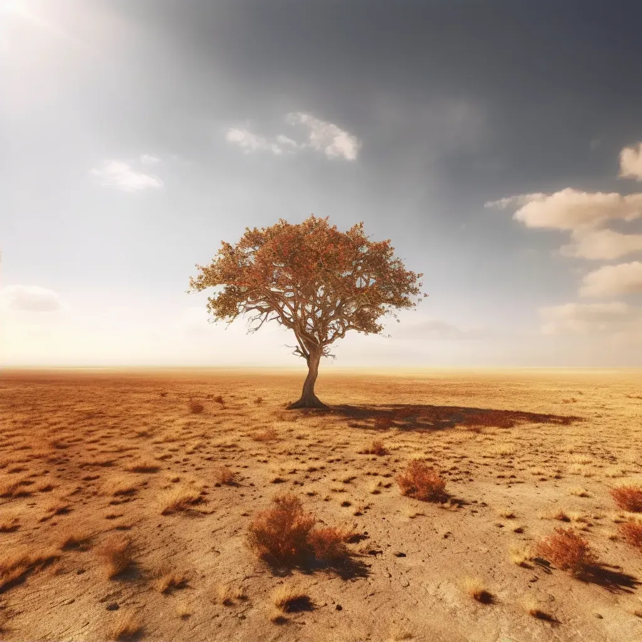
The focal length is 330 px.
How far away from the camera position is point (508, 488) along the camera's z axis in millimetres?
10836

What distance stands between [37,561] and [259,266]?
21790mm

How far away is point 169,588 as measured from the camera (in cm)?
571

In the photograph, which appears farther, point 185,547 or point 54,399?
point 54,399

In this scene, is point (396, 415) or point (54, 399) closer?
point (396, 415)

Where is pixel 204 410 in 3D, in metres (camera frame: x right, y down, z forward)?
(-9.88, 7.59, 28.03)

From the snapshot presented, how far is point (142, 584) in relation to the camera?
582 cm

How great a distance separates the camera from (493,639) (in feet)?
15.2

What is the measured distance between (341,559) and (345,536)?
78 cm

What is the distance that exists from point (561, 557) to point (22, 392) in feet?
181

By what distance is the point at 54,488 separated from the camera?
10.7 metres

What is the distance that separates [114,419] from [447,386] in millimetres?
53144

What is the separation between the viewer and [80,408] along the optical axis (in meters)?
28.2

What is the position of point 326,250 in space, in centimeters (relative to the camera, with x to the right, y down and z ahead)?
(45, -530, 2480)

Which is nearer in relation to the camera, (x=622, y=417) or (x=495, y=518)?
(x=495, y=518)

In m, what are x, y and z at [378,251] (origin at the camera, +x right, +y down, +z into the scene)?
(4.73, -5.71, 27.20)

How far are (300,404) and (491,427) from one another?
49.0 ft

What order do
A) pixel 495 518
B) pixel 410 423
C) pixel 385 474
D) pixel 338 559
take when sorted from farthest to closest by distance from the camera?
pixel 410 423, pixel 385 474, pixel 495 518, pixel 338 559

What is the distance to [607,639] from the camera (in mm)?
4676

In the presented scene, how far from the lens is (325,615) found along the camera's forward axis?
5098mm

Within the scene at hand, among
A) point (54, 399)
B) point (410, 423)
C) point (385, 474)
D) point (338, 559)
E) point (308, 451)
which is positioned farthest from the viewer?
point (54, 399)

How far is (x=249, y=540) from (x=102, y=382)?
75898mm

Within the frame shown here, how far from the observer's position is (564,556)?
629 cm
